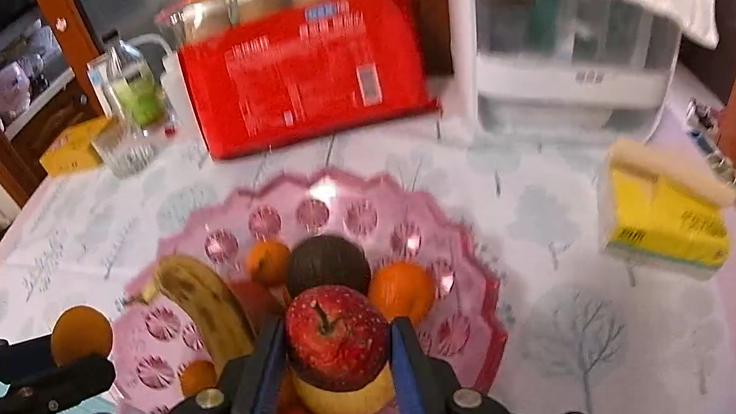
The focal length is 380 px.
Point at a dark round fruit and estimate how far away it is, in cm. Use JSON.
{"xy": [330, 264], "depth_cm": 23.4}
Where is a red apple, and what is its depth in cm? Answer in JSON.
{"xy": [336, 338], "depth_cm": 10.1}
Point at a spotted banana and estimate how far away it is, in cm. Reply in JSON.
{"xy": [207, 304], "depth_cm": 20.8}
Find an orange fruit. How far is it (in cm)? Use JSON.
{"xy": [81, 332], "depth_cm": 13.9}
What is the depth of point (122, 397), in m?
0.211
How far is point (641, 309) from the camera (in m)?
0.233
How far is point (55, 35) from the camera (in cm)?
54.6
